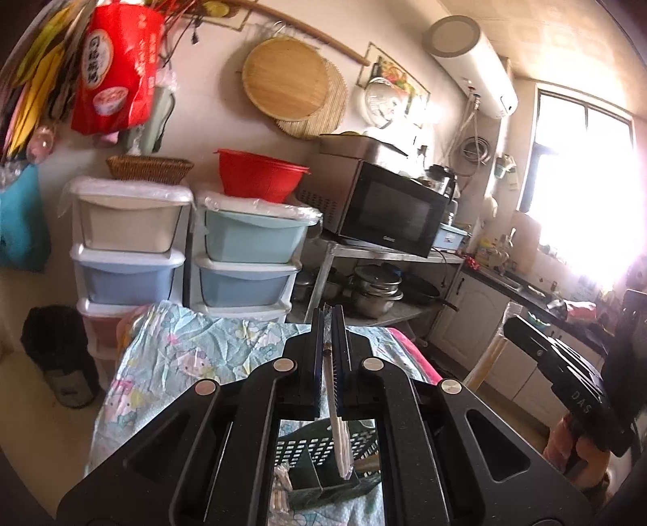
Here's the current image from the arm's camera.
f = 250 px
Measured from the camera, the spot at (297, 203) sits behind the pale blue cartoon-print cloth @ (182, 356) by 35.4 centimetres.
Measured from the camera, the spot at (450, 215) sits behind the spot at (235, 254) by 71.5 centimetres.
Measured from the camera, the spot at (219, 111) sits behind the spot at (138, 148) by 15.2 centimetres.
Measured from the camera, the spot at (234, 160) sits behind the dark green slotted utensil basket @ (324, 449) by 33.9 centimetres.
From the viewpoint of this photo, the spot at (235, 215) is 57.2 centimetres away.
